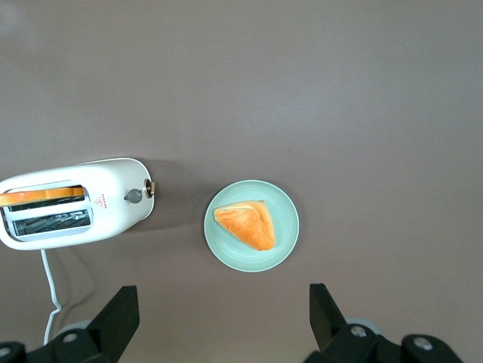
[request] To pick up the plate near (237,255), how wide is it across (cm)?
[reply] about 20.0 centimetres
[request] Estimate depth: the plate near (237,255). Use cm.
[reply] about 63.2 centimetres
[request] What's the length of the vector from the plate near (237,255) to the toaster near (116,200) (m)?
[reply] about 0.282 metres
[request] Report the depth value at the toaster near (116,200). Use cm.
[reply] about 46.9 centimetres
